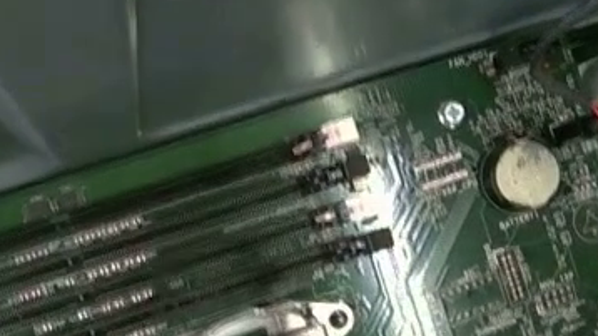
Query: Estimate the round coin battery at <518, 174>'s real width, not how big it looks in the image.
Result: 2.3 centimeters
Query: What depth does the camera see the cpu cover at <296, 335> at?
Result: 18.5 centimeters
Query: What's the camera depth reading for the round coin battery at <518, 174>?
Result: 19.2 centimeters
